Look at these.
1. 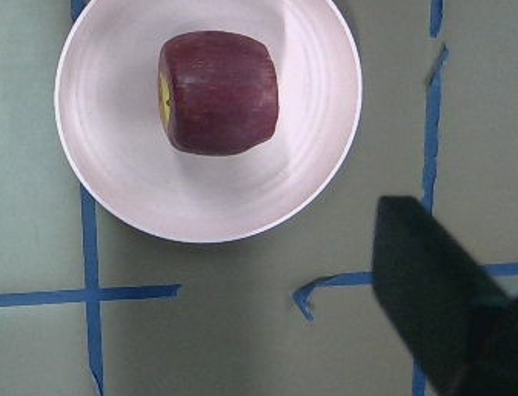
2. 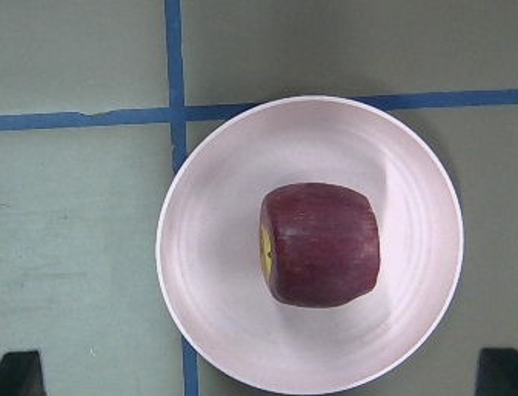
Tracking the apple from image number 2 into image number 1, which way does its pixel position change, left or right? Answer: Left
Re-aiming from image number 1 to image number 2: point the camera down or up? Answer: Up
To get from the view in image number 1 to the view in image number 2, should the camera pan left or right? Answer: Left
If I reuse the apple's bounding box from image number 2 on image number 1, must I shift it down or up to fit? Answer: Up
